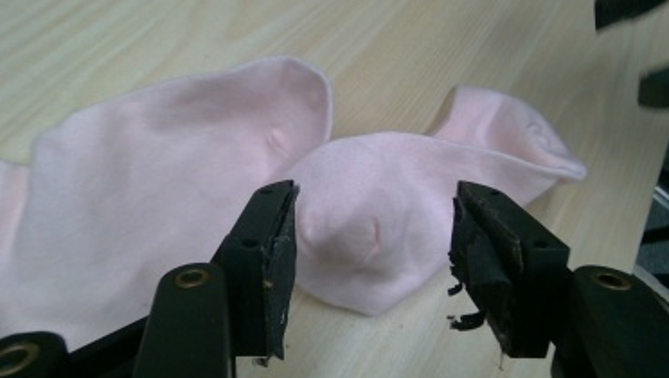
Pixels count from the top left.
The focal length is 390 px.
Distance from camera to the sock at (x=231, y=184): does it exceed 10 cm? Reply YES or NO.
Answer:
YES
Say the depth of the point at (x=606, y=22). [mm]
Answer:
~179 mm
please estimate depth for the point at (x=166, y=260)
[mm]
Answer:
~152 mm
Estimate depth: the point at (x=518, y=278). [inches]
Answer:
~2.9 in
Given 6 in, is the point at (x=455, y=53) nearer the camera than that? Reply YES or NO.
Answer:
NO
